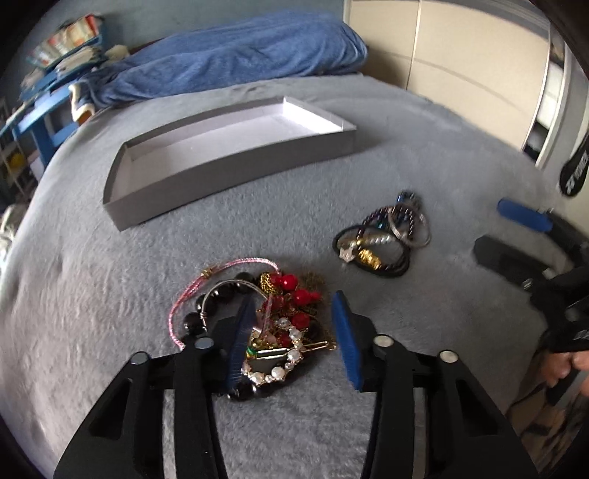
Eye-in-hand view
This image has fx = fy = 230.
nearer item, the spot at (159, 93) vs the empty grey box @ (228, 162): the empty grey box @ (228, 162)
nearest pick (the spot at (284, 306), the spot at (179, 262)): the spot at (284, 306)
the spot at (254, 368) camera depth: 4.2 inches
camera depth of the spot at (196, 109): 17.2 inches
